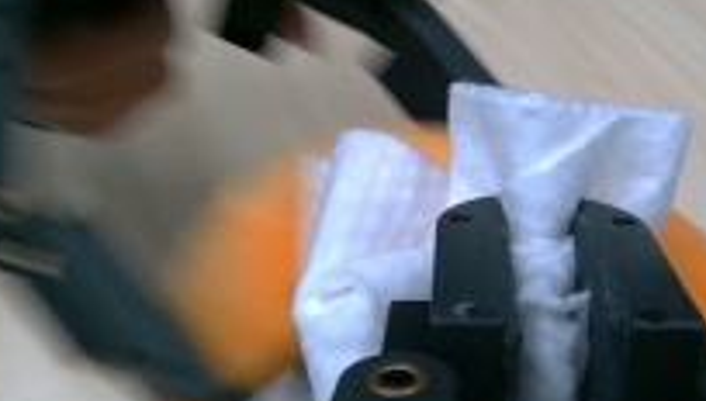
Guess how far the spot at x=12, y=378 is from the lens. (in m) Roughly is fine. Roughly 0.22 metres.
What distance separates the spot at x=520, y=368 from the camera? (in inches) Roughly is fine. Roughly 3 inches.
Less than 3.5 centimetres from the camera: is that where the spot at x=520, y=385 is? No.
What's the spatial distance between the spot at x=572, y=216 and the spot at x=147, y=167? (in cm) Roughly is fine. Roughly 20 centimetres.
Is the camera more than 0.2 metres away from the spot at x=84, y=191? Yes.
